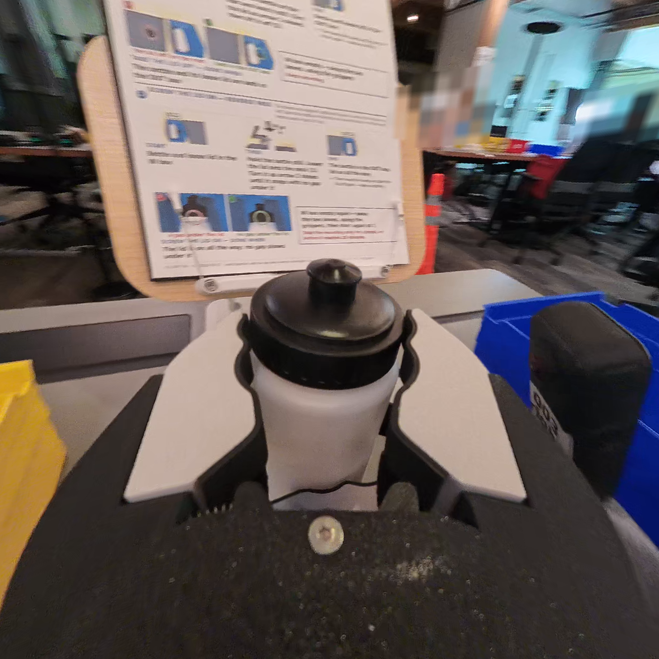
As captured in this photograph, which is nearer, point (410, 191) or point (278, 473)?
point (278, 473)

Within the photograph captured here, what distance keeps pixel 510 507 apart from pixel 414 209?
37.0 centimetres

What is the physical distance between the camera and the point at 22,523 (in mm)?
195

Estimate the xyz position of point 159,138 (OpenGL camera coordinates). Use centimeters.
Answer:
(-15.5, 17.4, -26.9)

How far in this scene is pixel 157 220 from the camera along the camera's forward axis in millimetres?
272

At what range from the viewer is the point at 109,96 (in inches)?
10.02

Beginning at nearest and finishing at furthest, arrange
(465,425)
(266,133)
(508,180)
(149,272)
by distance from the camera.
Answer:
(465,425)
(149,272)
(266,133)
(508,180)

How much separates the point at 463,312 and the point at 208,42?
0.504m

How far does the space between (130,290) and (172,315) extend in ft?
5.184

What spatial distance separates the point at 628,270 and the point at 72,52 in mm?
6472

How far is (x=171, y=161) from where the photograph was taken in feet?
0.897

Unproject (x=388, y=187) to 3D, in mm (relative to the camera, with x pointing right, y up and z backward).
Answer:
(71, 170, -352)

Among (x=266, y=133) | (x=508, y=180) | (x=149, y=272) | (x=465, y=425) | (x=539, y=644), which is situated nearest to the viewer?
(x=539, y=644)

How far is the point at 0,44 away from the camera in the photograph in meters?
1.113

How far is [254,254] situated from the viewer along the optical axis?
0.302 m

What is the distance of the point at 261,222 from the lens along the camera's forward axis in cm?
30.4

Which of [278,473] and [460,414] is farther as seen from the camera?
[278,473]

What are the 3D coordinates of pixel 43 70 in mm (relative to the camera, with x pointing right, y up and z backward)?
(-1105, 999, -1143)

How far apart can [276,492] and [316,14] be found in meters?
0.446

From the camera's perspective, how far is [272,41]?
0.972ft

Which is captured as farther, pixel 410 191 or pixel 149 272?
pixel 410 191

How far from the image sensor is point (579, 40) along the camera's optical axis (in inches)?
192.91

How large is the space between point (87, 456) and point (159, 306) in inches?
18.51
